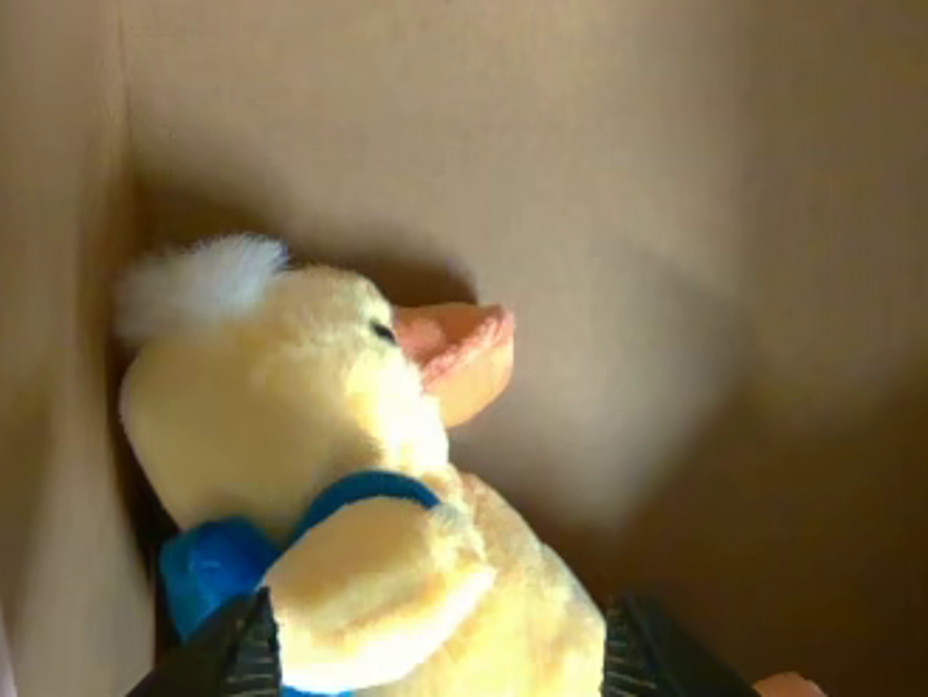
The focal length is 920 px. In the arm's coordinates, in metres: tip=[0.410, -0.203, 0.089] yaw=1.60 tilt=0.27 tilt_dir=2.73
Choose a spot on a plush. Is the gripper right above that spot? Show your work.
Plush: pixel (297, 385)
Where the gripper would land: (419, 531)
Offset right in the picture ≈ -0.017 m
Offset up in the picture ≈ 0.013 m
Picture right, in the arm's axes = (cos(yaw), sin(yaw)) = (cos(1.60), sin(1.60)) = (-0.029, 1.000)
Picture up, in the arm's axes = (-sin(yaw), cos(yaw)) = (-1.000, -0.029)
Move = offset right × picture right + offset up × picture up = -0.017 × (-0.029, 1.000) + 0.013 × (-1.000, -0.029) = (-0.013, -0.017) m
Target = tip + move = (0.410, -0.203) + (-0.013, -0.017) = (0.397, -0.220) m
Length of the move = √((-0.013)² + (-0.017)²) = 0.021 m
Lined up (within 0.02 m)? 0.021 ≥ 0.02, so no
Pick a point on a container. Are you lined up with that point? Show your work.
Container: pixel (836, 91)
Where the gripper would land: (419, 531)
Offset right in the picture ≈ 0.092 m
Offset up in the picture ≈ 0.059 m
Picture right, in the arm's axes = (cos(yaw), sin(yaw)) = (cos(1.60), sin(1.60)) = (-0.029, 1.000)
Picture up, in the arm's axes = (-sin(yaw), cos(yaw)) = (-1.000, -0.029)
Move = offset right × picture right + offset up × picture up = 0.092 × (-0.029, 1.000) + 0.059 × (-1.000, -0.029) = (-0.062, 0.090) m
Target = tip + move = (0.410, -0.203) + (-0.062, 0.090) = (0.348, -0.113) m
Length of the move = √((-0.062)² + 0.090²) = 0.109 m
Lined up (within 0.02 m)? 0.109 ≥ 0.02, so no
